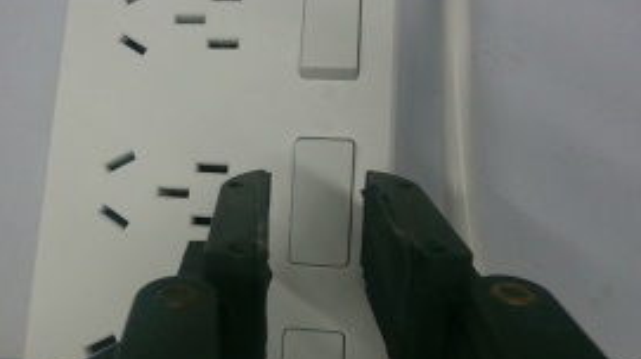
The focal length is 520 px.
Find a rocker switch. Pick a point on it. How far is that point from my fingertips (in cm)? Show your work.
Where the fingertips would meet: at (311, 213), depth ≈ 11.2 cm
Rocker switch: at (322, 199), depth ≈ 11.8 cm
Ahead = object depth − fingertip depth = 11.8 − 11.2 = 0.6 cm
Right of the fingertips ≈ 0.3 cm
Down from the fingertips ≈ -0.3 cm
Straight-line distance = √(ahead² + right² + down²) = √(0.6² + 0.3² + (-0.3)²) = 0.7 cm
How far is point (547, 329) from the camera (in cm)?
6.3
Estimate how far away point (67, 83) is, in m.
0.13
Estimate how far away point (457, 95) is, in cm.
12.3
